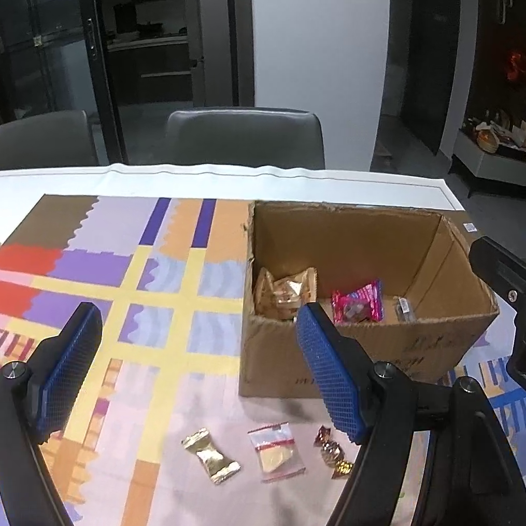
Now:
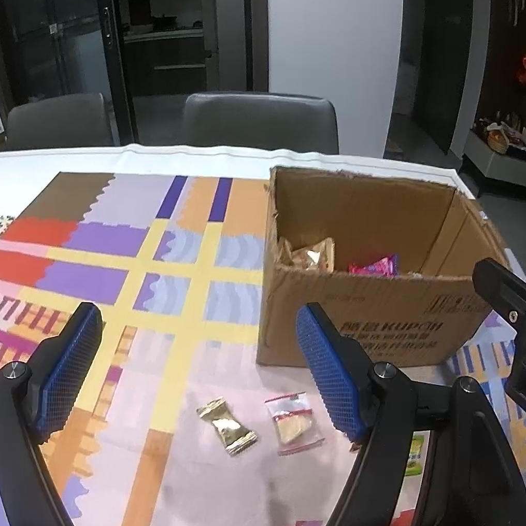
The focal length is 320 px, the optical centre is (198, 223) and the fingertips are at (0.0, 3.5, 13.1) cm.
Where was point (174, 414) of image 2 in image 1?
[160, 445]
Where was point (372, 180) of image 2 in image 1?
[356, 211]
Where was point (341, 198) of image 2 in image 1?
[324, 229]
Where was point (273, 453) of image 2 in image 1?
[256, 481]
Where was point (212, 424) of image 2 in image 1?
[196, 455]
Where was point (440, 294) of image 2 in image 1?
[420, 334]
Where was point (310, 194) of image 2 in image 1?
[291, 227]
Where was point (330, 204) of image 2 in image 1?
[313, 235]
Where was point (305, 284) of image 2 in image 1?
[280, 332]
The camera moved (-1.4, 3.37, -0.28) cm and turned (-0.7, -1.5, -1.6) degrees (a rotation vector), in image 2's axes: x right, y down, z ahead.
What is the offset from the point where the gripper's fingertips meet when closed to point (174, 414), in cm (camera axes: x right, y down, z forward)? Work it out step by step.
Match in image 1: (160, 445)
Lens distortion: too large to triangulate
Depth ≈ 26.9 cm
Right of the camera ≈ -2.4 cm
Down from the camera ≈ 18.5 cm
Offset = (right, down, depth) − fingertips = (-2.4, 18.5, 26.9) − (0.0, 3.5, 13.1) = (-2.4, 15.0, 13.8) cm
Between the fingers? no
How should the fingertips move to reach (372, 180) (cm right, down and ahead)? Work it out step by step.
Match in image 1: (356, 211)
Lens distortion: too large to triangulate
Depth ≈ 30.0 cm
Right of the camera ≈ 18.4 cm
Down from the camera ≈ -4.5 cm
Offset = (right, down, depth) − fingertips = (18.4, -4.5, 30.0) − (0.0, 3.5, 13.1) = (18.4, -8.0, 16.9) cm
Between the fingers? no
